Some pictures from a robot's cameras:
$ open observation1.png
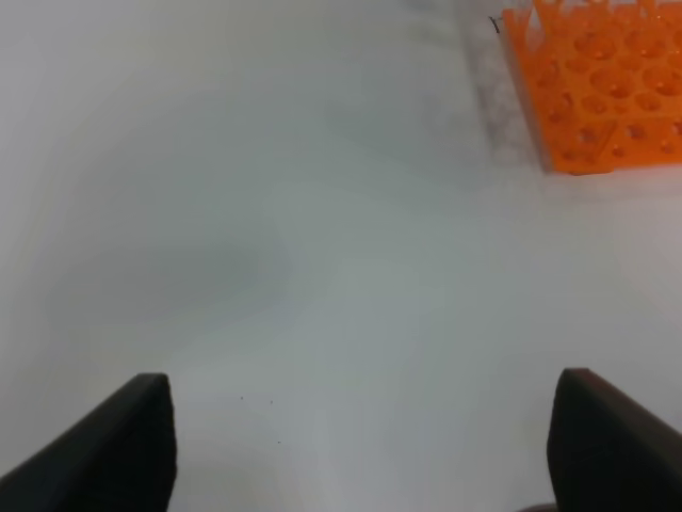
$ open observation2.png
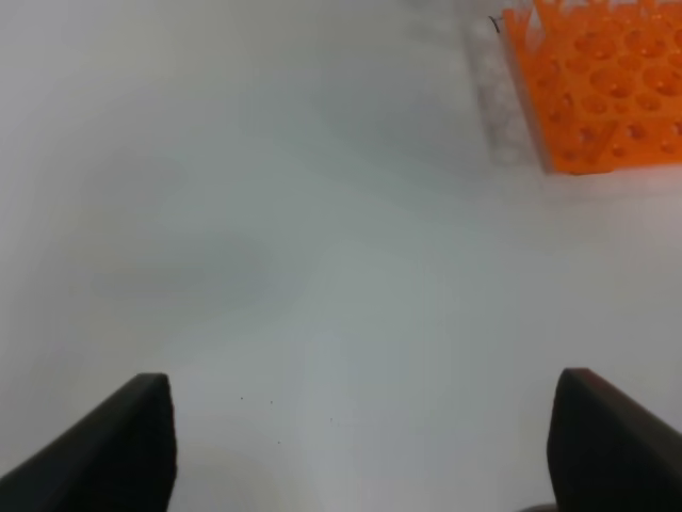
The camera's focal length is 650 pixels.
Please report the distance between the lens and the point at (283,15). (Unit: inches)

21.3

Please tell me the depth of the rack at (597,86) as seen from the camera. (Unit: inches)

17.7

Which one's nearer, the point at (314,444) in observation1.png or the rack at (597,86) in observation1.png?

point at (314,444) in observation1.png

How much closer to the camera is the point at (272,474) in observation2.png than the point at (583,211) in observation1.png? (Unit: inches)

3.7

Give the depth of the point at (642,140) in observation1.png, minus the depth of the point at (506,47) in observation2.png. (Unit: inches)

-2.9

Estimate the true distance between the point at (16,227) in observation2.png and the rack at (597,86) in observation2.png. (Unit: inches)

15.7

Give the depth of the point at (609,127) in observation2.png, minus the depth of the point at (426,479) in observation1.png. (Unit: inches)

3.4

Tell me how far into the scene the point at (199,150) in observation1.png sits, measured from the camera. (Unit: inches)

18.2

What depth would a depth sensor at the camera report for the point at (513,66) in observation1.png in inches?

20.2

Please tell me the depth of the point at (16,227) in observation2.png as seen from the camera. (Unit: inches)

16.8

